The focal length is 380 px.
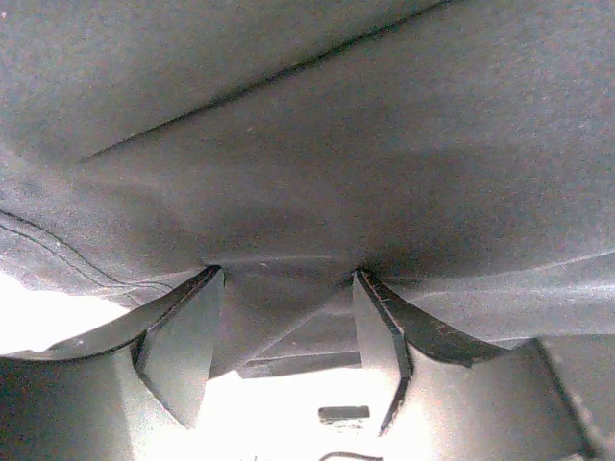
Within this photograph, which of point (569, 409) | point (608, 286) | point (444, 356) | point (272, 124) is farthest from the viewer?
point (608, 286)

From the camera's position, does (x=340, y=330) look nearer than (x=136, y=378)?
No

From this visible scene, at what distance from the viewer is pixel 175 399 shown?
96 mm

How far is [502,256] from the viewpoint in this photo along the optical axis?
120 millimetres

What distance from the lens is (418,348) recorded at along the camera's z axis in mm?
72

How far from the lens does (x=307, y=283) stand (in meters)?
0.141

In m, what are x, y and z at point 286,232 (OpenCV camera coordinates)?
(-0.004, 0.000, 0.122)

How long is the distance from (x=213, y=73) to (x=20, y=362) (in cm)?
6.6

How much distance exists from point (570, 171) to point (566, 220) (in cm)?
1.8

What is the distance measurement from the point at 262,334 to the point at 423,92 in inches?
4.44

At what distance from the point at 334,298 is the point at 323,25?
9.7 cm

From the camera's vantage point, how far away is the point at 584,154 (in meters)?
0.091

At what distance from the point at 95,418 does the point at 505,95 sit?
0.336 ft

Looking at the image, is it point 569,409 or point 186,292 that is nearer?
point 569,409

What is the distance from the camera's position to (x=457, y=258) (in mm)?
123

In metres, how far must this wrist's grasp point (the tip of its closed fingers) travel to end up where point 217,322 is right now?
0.031

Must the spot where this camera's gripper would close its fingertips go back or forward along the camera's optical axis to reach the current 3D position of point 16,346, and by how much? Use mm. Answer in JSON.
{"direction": "forward", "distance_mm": 73}

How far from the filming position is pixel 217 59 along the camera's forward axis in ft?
0.265

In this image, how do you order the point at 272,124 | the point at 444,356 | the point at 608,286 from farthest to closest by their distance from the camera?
1. the point at 608,286
2. the point at 272,124
3. the point at 444,356

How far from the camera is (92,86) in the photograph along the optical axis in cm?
8.7

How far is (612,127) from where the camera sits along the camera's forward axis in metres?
0.085

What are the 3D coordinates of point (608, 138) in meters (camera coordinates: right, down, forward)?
(0.073, -0.022, 0.088)

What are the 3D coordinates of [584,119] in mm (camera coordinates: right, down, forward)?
(65, -26, 85)

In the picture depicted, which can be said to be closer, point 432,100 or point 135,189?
point 432,100

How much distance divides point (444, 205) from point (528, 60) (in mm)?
42

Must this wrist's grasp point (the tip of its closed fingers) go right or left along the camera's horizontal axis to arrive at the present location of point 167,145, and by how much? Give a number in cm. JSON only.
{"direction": "left", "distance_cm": 2.9}

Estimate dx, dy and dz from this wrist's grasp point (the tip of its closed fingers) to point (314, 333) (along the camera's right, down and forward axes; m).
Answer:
(0.012, 0.027, 0.016)
